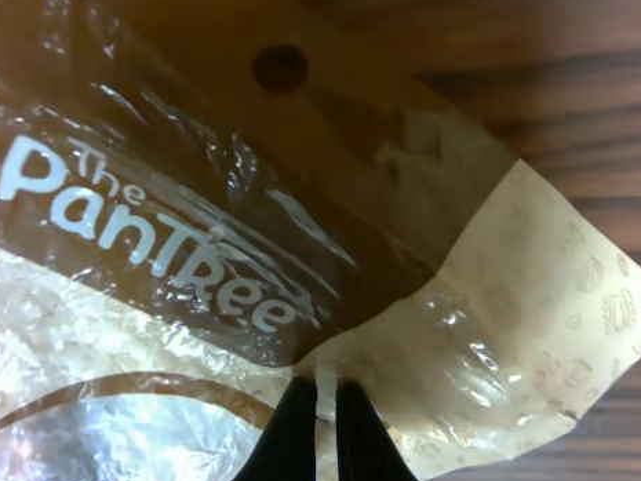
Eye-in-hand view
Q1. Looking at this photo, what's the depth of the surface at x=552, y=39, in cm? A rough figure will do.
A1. Maybe 6cm.

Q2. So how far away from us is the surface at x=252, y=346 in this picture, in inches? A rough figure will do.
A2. Estimated at 4in.

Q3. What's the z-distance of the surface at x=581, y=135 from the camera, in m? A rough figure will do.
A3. Maybe 0.07m.

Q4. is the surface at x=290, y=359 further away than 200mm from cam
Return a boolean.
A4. False

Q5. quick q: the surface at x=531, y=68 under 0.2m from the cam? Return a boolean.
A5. True

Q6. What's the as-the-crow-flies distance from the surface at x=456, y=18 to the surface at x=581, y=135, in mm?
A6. Around 26mm.

